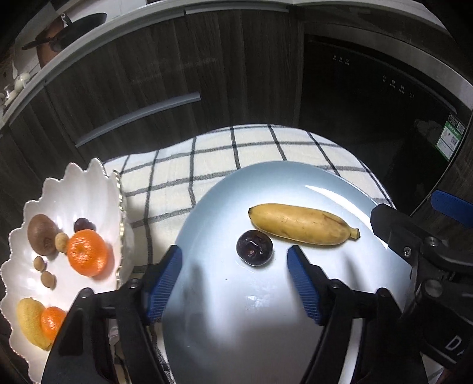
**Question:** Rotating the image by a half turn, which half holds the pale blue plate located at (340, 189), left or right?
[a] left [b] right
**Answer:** a

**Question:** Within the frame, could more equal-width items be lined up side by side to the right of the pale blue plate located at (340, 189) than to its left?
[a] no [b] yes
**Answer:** a

